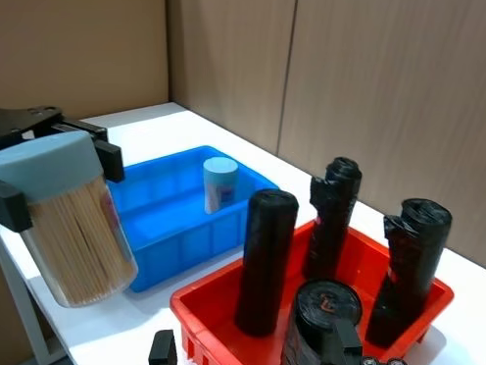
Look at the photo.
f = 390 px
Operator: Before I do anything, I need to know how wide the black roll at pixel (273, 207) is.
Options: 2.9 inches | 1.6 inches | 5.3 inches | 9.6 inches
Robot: 1.6 inches
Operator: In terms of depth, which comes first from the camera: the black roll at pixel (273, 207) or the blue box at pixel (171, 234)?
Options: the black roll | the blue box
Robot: the black roll
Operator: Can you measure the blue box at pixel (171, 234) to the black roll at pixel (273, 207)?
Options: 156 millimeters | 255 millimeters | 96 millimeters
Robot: 156 millimeters
